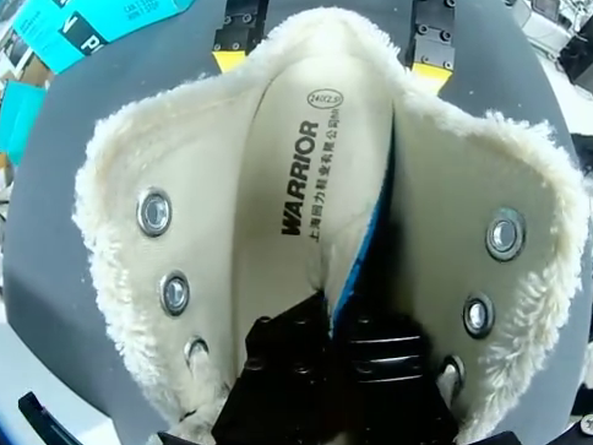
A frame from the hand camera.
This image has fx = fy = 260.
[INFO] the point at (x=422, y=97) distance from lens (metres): 0.074
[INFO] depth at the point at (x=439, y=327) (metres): 0.066
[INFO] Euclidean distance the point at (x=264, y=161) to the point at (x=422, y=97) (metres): 0.070
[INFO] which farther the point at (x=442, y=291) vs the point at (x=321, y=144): point at (x=321, y=144)
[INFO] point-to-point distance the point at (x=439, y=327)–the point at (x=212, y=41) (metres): 0.235
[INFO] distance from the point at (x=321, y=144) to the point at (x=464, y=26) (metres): 0.207
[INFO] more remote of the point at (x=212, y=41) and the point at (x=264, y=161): point at (x=212, y=41)
